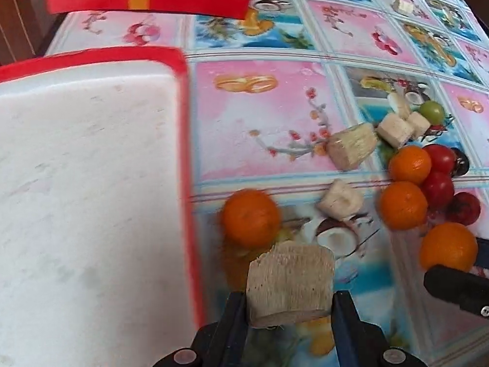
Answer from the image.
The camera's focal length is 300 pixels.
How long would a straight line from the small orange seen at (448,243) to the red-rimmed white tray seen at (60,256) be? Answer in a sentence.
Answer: The red-rimmed white tray seen at (60,256) lies at a distance from the small orange seen at (448,243) of about 22.4 centimeters.
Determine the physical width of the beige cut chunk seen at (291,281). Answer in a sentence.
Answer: The beige cut chunk seen at (291,281) has a width of 3.3 centimeters.
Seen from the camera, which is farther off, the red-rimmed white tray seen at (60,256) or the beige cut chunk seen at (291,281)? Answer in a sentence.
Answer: Of the red-rimmed white tray seen at (60,256) and the beige cut chunk seen at (291,281), the one with the larger depth is the red-rimmed white tray.
